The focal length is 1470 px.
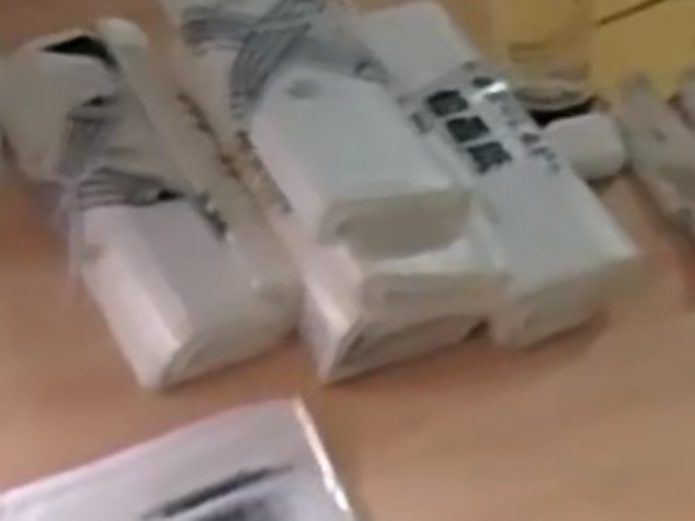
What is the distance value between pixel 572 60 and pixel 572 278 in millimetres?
208

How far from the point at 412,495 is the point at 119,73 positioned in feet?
1.249

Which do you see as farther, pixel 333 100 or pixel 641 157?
pixel 641 157

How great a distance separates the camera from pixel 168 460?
0.771 metres

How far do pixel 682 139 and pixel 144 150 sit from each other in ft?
1.075

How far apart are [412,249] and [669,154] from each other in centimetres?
21.0

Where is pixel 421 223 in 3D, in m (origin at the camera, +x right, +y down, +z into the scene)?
(0.039, -0.019, 0.760)

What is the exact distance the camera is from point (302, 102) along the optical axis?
2.606 feet

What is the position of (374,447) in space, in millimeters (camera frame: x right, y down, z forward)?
(15, 96, 759)

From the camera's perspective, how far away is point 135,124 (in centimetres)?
91.3

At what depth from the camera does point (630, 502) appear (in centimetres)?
72.1

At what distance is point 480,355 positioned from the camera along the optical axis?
31.71 inches

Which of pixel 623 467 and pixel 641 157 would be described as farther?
pixel 641 157

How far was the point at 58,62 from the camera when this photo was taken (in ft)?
3.197

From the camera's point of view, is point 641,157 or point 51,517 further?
point 641,157

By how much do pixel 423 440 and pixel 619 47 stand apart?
0.354 m

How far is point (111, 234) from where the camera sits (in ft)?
2.824

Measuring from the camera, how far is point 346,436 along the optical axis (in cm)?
76.4

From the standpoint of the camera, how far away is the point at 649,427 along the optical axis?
752 mm

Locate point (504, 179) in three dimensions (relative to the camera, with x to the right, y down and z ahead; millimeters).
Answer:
(93, -48, 861)

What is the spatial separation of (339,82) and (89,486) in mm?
250
